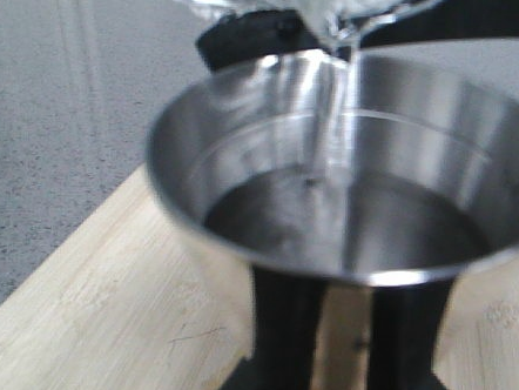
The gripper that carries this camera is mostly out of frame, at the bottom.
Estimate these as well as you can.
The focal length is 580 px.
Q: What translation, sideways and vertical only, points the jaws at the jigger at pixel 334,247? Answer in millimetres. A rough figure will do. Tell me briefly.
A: Approximately 0 mm to the right and 36 mm up.
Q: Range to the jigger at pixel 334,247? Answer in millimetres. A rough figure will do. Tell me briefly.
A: Estimated at 86 mm.
